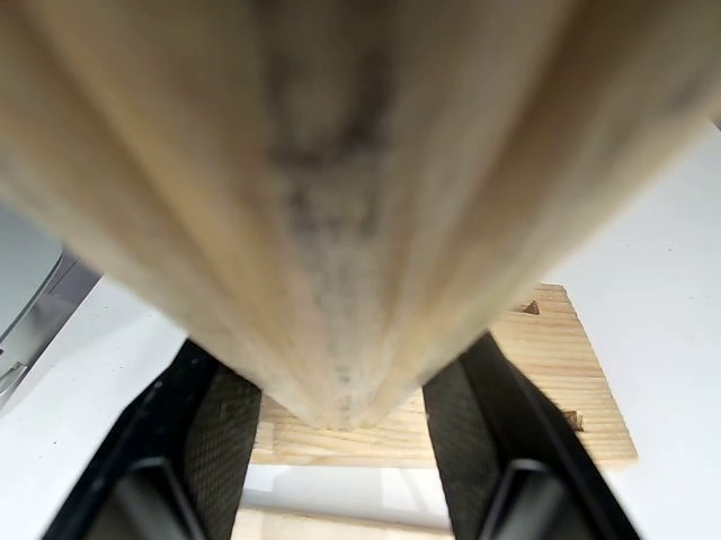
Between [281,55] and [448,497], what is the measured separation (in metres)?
0.088

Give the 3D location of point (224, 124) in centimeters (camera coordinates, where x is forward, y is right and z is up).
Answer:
(3.6, -1.4, 1.7)

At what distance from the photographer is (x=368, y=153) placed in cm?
3.8

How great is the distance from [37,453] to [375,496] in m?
0.176

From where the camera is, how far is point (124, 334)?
8.47 inches

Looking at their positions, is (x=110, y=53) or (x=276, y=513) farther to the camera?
(x=276, y=513)

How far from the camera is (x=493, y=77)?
3.5 centimetres

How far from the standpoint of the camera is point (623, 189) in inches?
1.94

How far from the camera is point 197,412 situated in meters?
0.061

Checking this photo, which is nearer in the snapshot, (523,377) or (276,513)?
(523,377)

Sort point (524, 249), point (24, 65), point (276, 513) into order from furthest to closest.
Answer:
point (276, 513), point (524, 249), point (24, 65)

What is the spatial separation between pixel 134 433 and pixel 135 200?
4.1 centimetres

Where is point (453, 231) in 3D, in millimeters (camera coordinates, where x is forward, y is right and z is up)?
(47, 14, 8)

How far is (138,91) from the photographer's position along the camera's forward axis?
0.113 ft

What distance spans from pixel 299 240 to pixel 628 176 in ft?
0.151

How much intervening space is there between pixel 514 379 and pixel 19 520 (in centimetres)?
23.2

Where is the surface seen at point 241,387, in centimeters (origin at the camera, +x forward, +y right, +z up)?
(7.6, -2.5, -2.2)

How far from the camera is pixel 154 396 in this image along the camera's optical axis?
6.2 cm

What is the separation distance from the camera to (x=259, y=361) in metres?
0.068

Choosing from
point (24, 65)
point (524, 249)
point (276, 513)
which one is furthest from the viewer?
point (276, 513)

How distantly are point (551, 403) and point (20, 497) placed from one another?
0.239m

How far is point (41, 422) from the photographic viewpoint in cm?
18.3

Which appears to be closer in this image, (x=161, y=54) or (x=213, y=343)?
(x=161, y=54)
